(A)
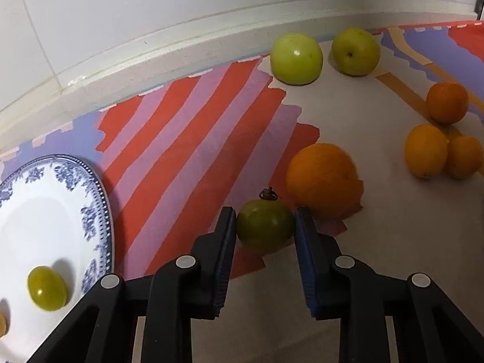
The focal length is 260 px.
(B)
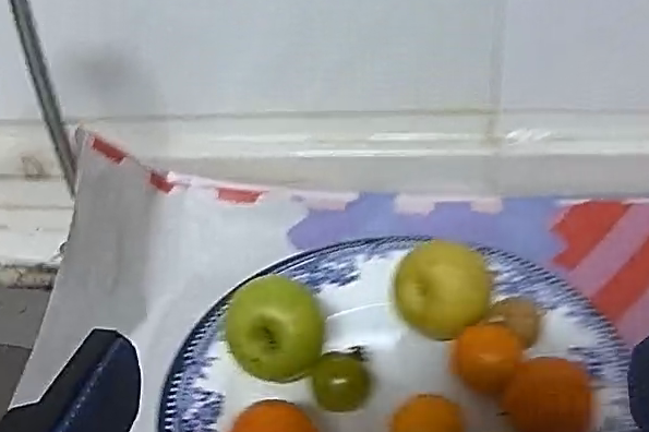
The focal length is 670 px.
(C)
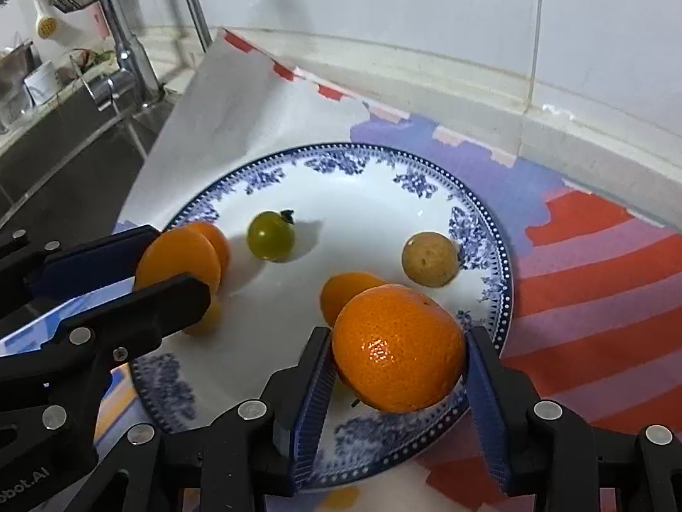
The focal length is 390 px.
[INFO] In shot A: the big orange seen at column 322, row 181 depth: 0.120 m
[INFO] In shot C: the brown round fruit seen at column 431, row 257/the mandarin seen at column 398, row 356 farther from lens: the brown round fruit
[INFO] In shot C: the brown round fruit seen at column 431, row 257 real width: 0.029 m
